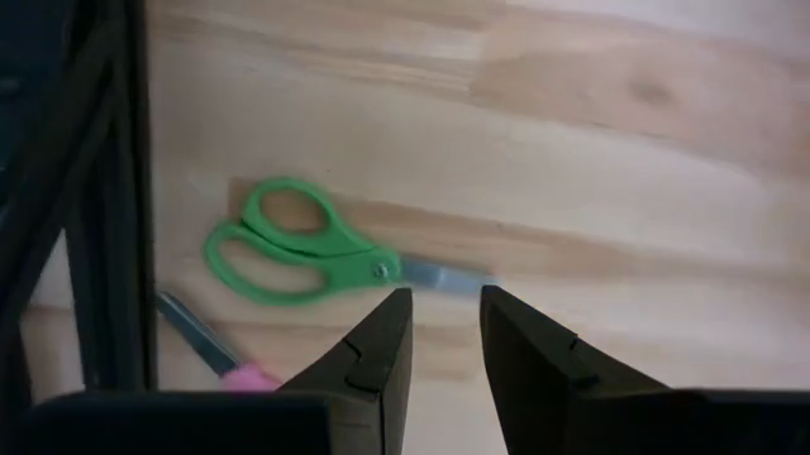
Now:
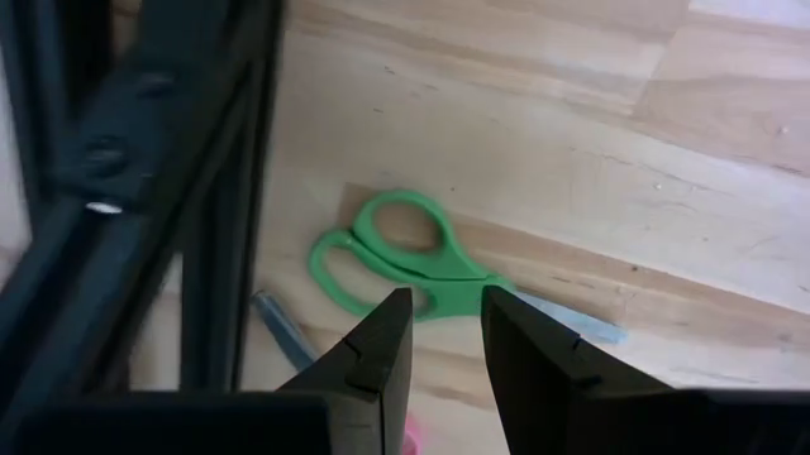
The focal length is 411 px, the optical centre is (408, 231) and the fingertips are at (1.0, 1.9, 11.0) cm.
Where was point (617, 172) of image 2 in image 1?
[466, 142]
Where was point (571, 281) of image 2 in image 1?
[447, 243]
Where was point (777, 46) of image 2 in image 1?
[568, 27]
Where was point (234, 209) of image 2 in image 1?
[120, 212]
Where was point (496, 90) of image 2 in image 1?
[353, 80]
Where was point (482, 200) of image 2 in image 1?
[357, 179]
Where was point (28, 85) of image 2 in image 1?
out of view
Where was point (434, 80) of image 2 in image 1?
[297, 75]
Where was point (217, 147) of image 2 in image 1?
[83, 147]
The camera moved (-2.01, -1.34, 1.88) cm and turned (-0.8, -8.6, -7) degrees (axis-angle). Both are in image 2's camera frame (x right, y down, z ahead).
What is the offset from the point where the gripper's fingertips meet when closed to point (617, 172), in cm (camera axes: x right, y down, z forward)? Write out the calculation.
In image 1: (466, 142)
Lens distortion: small
Corrected for the turn = (466, 142) rotated by (0.8, 8.6, 7) degrees = (542, 145)
Parallax in x = 542 - 617 = -75 px
Pixels from centre = 542 - 408 = 134 px
Depth = (focal length * move right - pixels from centre * move ahead) / parallax = (411 * (-2.01) - 134 * 1.88) / (-75) = (-826.11 - 251.92) / (-75) = -1078.03 / (-75) = 14.4 cm
Right of the camera = (x - centre x) * depth / focal length = (617 - 408) * 14.4 / 411 = 7.3 cm
Down from the camera = (y - centre y) * depth / focal length = (172 - 231) * 14.4 / 411 = -2.1 cm
From the fingertips = (right, down, depth) - fingertips = (7.3, -2.1, 14.4) - (1.0, 1.9, 11.0) = (6.3, -4.0, 3.4) cm
Between the fingers? no
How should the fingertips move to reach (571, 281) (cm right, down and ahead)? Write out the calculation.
In image 1: (447, 243)
Lens distortion: small
Corrected for the turn = (447, 243) rotated by (0.8, 8.6, 7) degrees = (509, 246)
Parallax in x = 509 - 571 = -62 px
Pixels from centre = 509 - 408 = 101 px
Depth = (focal length * move right - pixels from centre * move ahead) / parallax = (411 * (-2.01) - 101 * 1.88) / (-62) = (-826.11 - 189.88) / (-62) = -1015.99 / (-62) = 16.4 cm
Right of the camera = (x - centre x) * depth / focal length = (571 - 408) * 16.4 / 411 = 6.5 cm
Down from the camera = (y - centre y) * depth / focal length = (281 - 231) * 16.4 / 411 = 2.0 cm
From the fingertips = (right, down, depth) - fingertips = (6.5, 2.0, 16.4) - (1.0, 1.9, 11.0) = (5.5, 0.1, 5.4) cm
Between the fingers? no
